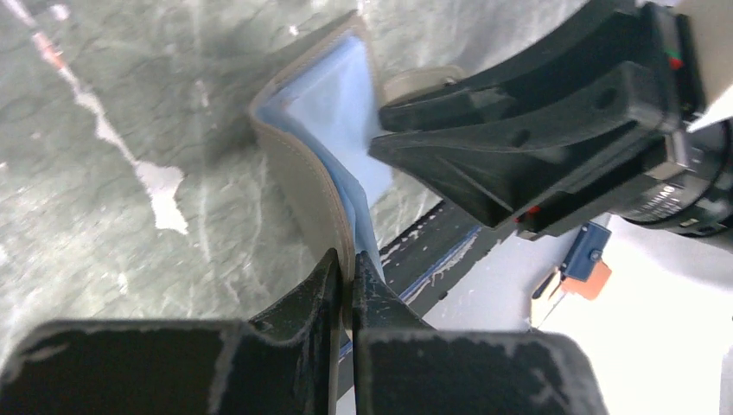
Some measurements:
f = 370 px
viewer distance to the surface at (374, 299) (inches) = 4
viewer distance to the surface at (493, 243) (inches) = 16
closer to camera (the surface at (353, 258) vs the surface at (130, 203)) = surface at (353, 258)
